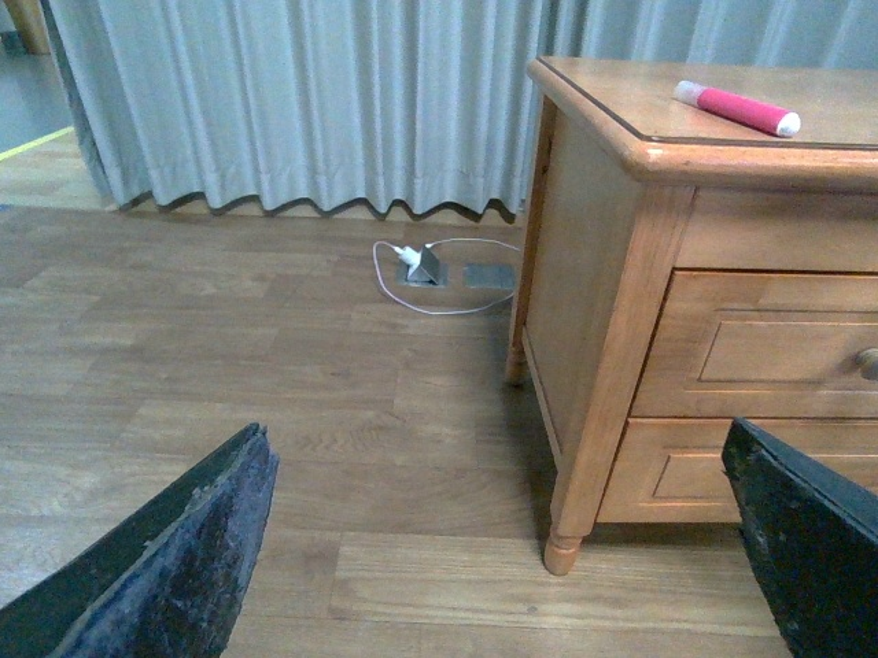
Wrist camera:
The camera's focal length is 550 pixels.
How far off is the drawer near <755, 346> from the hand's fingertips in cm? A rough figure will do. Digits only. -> 43
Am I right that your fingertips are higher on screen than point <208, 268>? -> no
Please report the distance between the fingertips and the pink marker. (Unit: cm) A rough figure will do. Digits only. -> 37
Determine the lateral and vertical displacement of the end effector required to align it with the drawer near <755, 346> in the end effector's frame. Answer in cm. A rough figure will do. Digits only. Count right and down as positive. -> [25, 16]
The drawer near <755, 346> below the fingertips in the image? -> no
